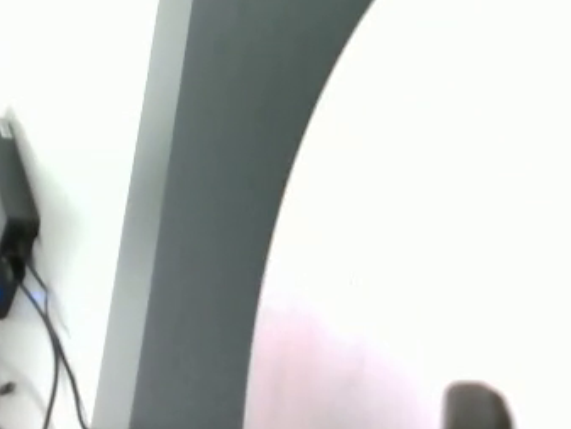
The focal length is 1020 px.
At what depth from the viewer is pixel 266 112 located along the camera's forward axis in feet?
2.015

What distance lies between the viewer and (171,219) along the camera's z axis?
70.3 cm

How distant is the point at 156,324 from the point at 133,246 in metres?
0.075

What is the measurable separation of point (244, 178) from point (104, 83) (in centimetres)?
26.6

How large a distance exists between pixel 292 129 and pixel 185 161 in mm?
133

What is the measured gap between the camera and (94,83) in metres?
0.865

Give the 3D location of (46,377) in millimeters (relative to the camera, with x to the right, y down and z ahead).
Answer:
(-189, 129, 844)

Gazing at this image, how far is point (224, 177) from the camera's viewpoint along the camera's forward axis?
25.54 inches

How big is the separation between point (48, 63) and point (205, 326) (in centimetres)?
43.1

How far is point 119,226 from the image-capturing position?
776 mm

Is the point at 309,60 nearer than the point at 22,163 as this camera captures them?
Yes

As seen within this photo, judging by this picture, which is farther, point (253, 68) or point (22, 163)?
point (22, 163)

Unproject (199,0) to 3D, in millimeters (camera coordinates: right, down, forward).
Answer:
(-60, -148, 716)

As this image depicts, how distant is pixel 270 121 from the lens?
23.97 inches

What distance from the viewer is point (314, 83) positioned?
57.2 cm

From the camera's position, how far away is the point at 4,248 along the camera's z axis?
3.015 feet

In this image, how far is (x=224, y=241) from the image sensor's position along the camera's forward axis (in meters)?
0.637

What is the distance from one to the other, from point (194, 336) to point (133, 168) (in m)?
0.171

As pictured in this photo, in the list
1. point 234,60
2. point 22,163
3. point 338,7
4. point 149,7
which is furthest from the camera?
point 22,163

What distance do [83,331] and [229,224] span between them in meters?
0.224

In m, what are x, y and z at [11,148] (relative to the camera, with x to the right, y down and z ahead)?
(-0.263, -0.064, 1.015)

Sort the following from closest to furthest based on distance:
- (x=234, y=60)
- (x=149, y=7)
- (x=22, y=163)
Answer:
(x=234, y=60), (x=149, y=7), (x=22, y=163)
